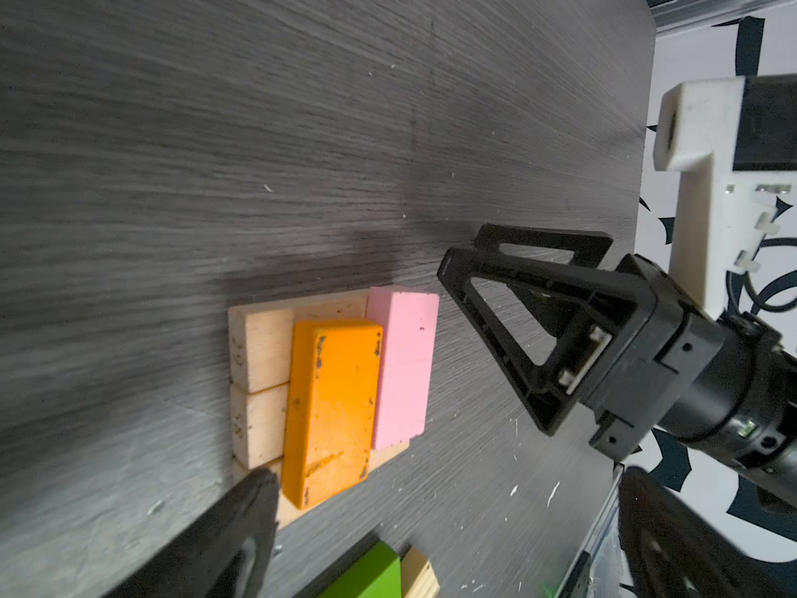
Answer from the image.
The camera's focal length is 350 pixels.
the green rectangle offset from gripper (L/R): 1.4 inches left
the pink block at (x=404, y=308) offset from gripper (L/R): 0.5 inches left
the orange block at (x=337, y=348) offset from gripper (L/R): 1.4 inches left
remaining stroke from the fingertips to the green rectangle: 1.0 inches
the orange block at (x=337, y=348) offset from the fingertips along pointing direction: 1.5 inches
Cam-frame end effector up/down to face the green rectangle: down
